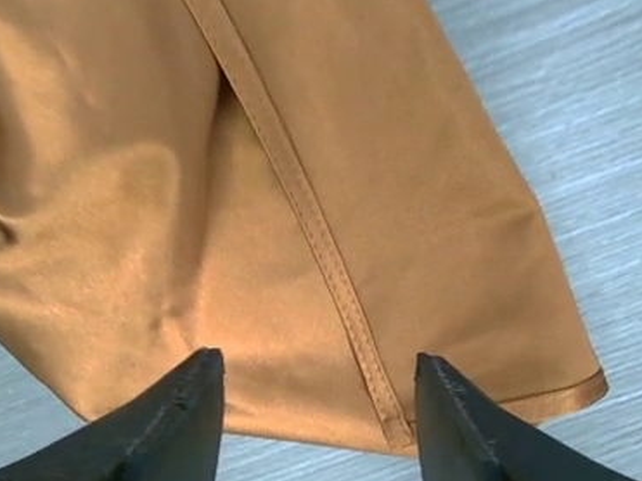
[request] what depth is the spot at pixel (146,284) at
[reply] approx. 22.7 cm
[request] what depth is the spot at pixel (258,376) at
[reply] approx. 24.0 cm
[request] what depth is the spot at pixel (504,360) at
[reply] approx. 24.0 cm
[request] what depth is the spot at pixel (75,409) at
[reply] approx. 23.1 cm
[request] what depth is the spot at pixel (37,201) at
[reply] approx. 20.6 cm
